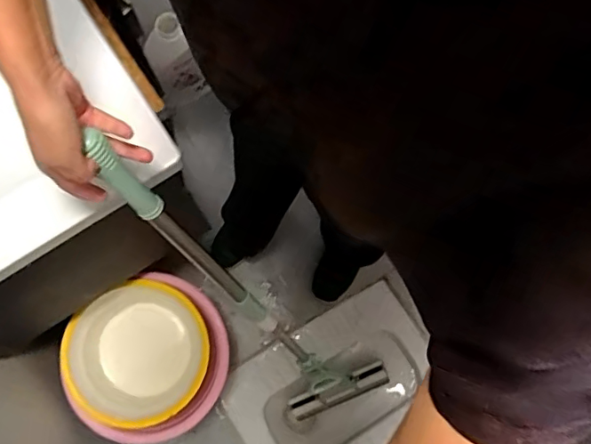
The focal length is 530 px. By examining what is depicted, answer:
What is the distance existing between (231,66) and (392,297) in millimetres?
1142

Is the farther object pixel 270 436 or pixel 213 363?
pixel 270 436

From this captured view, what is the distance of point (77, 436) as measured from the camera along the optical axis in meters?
1.167

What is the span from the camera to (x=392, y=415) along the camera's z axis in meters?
1.366

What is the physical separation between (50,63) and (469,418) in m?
0.408

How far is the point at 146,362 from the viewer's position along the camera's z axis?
1164 millimetres

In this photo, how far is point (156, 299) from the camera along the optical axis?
116.2cm

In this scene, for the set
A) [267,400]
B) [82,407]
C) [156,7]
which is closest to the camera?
[82,407]

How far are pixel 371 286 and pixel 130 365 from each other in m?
0.654

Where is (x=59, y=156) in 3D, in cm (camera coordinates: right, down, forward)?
(-20.1, -5.6, 44.5)

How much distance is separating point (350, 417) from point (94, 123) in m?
1.135

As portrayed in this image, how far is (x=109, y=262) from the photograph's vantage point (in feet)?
3.002

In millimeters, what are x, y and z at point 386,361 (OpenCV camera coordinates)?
(242, 373, 1404)

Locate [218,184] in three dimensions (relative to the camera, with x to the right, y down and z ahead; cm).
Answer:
(-20.7, -9.9, 140.3)

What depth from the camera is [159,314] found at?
1.180m

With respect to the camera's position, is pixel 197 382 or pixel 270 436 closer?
pixel 197 382

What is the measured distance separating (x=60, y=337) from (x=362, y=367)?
0.759 meters

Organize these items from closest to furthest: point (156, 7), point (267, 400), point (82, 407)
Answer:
point (82, 407), point (156, 7), point (267, 400)

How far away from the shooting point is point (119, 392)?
3.546 ft

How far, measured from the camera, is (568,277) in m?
0.187

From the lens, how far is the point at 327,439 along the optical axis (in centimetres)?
138.6

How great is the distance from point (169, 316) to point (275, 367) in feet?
1.264

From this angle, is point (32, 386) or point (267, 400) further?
point (267, 400)
